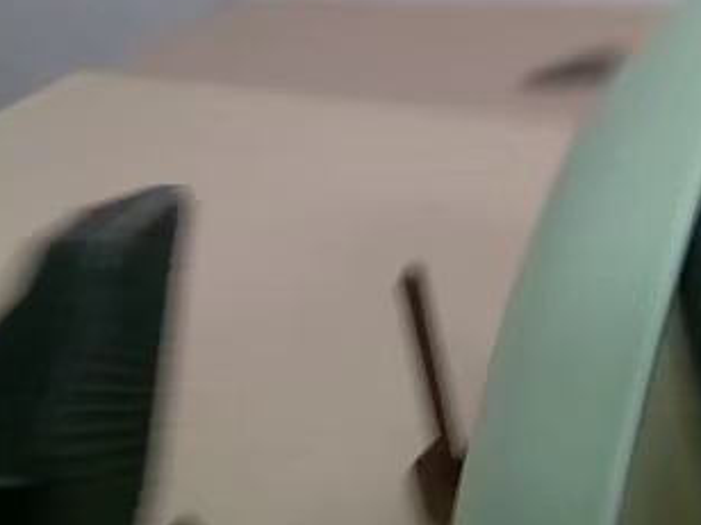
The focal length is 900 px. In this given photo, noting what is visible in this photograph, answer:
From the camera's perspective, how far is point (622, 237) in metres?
0.084

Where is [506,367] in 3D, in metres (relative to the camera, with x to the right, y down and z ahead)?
(0.015, 0.010, 0.086)

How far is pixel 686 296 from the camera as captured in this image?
81 millimetres

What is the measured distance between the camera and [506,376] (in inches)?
3.39

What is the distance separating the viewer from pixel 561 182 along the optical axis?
9.3 cm

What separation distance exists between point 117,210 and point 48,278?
1.5 cm

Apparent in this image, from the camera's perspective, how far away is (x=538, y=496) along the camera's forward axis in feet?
0.265

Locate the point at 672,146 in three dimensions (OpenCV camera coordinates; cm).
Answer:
(3.1, -1.1, 8.6)

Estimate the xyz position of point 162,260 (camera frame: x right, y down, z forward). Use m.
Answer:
(-0.019, 0.000, 0.090)

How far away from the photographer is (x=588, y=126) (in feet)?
0.316

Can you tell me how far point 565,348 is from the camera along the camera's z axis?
8.3 centimetres

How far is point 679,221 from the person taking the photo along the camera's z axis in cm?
8.2

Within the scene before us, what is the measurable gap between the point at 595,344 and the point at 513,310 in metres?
0.010

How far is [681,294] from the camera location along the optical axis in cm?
8.2
